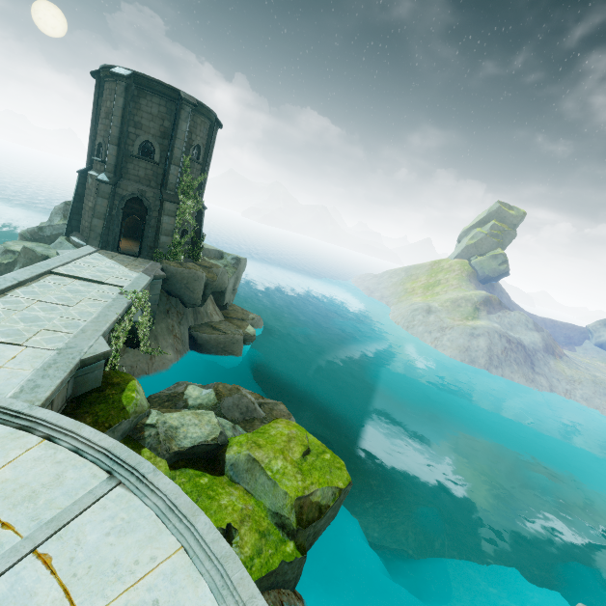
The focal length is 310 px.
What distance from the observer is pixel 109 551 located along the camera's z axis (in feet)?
13.8

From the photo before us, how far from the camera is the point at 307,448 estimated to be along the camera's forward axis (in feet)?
33.7

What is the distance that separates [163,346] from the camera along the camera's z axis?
59.7 feet

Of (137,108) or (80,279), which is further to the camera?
(137,108)

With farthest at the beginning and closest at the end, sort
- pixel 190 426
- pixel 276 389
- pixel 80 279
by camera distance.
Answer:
pixel 276 389, pixel 80 279, pixel 190 426

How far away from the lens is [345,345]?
1721 inches

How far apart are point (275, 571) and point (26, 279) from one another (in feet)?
40.9

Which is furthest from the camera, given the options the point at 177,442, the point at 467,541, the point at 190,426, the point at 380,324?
the point at 380,324

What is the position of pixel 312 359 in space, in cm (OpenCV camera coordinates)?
(122, 758, 4130)

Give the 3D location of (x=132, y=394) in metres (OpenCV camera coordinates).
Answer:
(-4.98, 2.67, 9.01)

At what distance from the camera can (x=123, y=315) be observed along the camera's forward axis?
11.5m

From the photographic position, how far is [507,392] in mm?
34255

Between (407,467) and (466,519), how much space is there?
219 inches

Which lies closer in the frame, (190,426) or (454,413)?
(190,426)

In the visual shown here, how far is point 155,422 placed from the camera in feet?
29.7

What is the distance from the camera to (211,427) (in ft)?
32.8

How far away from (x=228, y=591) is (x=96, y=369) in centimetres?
666

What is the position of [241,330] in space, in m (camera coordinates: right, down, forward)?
(-4.67, 2.11, 23.47)

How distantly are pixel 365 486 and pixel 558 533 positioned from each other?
13.7m

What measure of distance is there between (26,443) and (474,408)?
35878mm

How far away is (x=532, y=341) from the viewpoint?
137ft

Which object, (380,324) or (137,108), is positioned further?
(380,324)

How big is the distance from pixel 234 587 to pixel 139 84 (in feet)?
70.9
